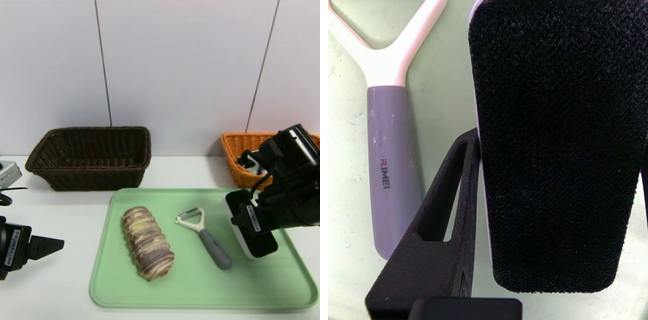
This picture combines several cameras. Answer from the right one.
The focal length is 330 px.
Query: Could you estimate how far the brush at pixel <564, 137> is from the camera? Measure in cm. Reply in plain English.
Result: Close to 10.3 cm.
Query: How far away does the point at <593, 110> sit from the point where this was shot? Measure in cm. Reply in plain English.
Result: It's roughly 9.7 cm from the lens.
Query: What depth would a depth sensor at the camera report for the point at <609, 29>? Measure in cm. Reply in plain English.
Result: 8.5 cm or so.
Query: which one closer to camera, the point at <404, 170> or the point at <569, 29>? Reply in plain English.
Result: The point at <569, 29>, it seems.
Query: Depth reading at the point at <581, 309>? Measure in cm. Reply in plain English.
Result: I'd estimate 17.6 cm.
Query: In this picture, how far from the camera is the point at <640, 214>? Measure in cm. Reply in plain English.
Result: It's about 16.5 cm away.
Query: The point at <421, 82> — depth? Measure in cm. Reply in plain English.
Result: I'd estimate 17.2 cm.
